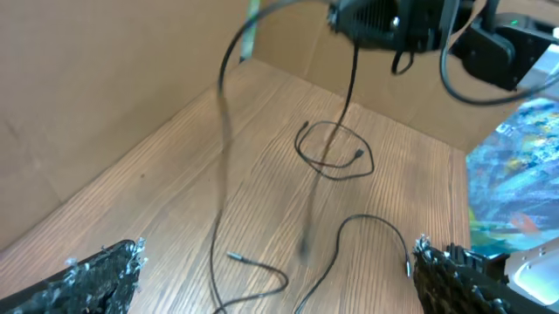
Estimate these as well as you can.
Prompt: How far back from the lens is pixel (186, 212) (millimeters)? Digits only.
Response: 576

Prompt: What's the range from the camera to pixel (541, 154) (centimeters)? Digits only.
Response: 84.7

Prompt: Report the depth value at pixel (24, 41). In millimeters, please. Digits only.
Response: 366

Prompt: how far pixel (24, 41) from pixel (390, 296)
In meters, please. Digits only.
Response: 0.716

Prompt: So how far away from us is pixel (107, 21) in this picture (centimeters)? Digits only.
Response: 45.8

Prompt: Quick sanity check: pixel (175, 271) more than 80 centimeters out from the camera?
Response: nope

